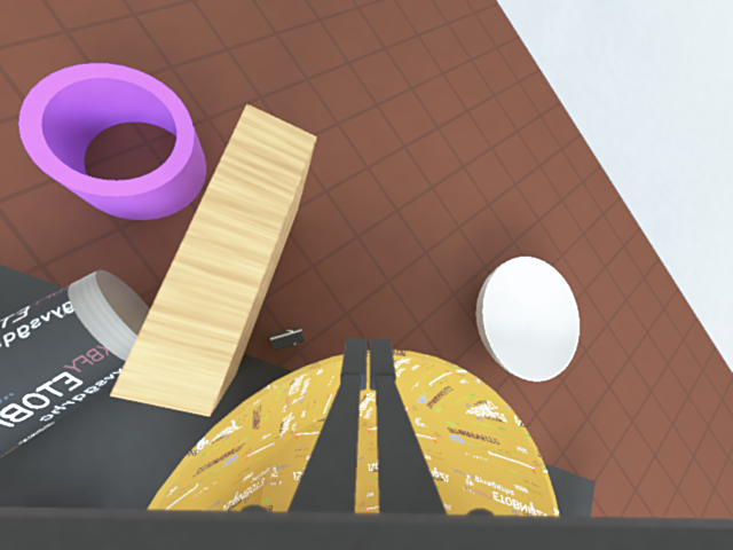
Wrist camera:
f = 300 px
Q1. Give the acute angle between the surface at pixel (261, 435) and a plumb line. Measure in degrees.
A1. 34°

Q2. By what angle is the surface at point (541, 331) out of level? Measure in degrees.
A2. 43°

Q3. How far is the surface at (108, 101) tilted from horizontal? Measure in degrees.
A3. 90°

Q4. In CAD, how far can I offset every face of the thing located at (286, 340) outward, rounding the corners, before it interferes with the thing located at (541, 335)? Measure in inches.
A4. 6.5 inches

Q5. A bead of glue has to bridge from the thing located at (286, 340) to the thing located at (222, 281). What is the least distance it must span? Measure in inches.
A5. 0.6 inches

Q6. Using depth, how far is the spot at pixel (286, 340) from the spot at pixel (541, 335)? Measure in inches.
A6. 10.9 inches

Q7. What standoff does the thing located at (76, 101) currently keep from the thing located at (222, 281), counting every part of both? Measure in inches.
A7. 1.6 inches

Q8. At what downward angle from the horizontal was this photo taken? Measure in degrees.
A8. 70°

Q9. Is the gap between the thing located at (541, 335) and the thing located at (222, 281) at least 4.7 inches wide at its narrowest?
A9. yes

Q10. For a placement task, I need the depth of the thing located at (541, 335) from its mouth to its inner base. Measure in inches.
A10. 1.6 inches

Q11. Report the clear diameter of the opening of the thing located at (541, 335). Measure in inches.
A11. 4.7 inches

